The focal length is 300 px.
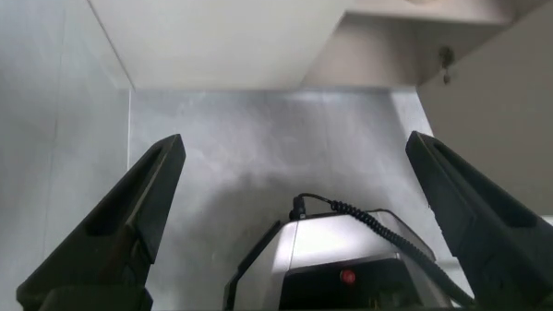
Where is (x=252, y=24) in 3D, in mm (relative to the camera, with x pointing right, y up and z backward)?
(-41, 223, -511)

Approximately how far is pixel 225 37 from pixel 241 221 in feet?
1.54

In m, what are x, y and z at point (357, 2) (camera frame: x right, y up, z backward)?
(0.137, 0.259, -0.505)

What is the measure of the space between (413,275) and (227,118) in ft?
1.96

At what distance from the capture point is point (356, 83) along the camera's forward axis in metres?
0.81

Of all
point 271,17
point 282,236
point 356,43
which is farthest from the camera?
point 356,43

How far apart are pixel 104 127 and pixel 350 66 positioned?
0.63 m

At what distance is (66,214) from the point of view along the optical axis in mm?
463

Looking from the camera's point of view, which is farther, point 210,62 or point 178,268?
point 178,268

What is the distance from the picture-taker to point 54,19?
41.2cm

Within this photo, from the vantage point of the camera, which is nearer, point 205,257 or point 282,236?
point 282,236

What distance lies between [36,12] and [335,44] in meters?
0.67

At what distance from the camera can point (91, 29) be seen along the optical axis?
18.82 inches

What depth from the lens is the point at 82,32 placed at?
1.585 feet

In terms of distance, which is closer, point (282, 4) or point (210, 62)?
point (282, 4)

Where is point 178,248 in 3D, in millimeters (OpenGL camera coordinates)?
(-246, -234, -749)

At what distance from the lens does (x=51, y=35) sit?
1.332 ft

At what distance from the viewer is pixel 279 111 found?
0.90 metres

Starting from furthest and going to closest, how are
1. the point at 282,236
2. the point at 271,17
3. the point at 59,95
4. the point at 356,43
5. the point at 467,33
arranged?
the point at 356,43, the point at 467,33, the point at 282,236, the point at 271,17, the point at 59,95

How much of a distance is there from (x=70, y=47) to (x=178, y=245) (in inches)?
19.56

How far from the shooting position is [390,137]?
97.0cm

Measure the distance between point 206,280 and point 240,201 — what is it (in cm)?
21.3

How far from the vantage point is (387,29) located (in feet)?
2.94
